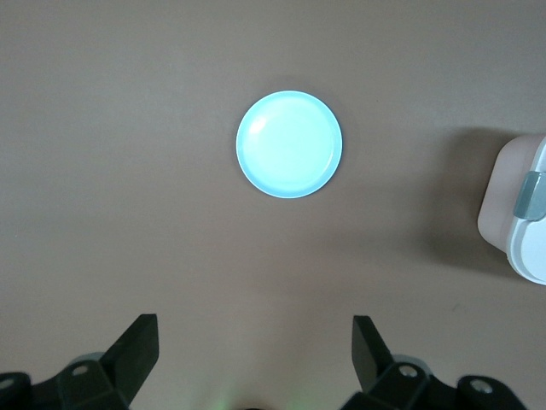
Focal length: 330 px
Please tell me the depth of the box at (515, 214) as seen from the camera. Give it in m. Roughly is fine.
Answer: I'd estimate 0.46 m.
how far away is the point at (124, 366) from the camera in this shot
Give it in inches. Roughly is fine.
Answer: 5 in or so.
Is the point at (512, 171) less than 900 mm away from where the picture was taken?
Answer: Yes.
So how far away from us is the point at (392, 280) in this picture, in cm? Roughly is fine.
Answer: Around 63 cm.
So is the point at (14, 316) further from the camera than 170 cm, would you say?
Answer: No.
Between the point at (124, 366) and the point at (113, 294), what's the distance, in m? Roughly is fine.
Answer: 0.63 m
